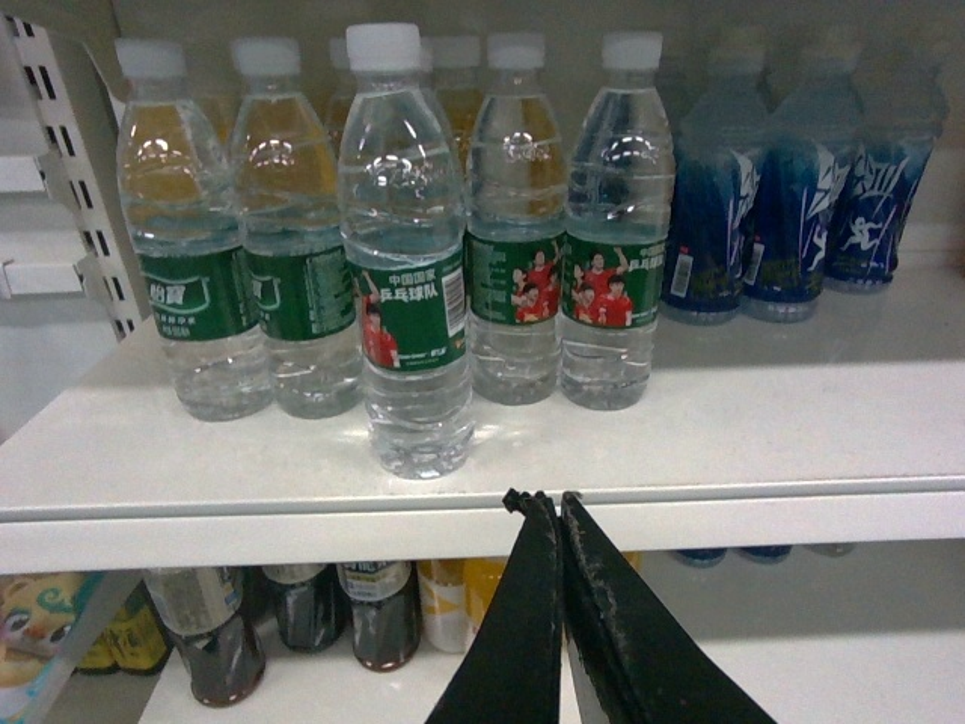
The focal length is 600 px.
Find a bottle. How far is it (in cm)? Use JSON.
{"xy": [172, 169], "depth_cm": 32.8}
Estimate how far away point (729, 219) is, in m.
0.480
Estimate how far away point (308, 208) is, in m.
0.339
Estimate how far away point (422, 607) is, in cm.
54.9
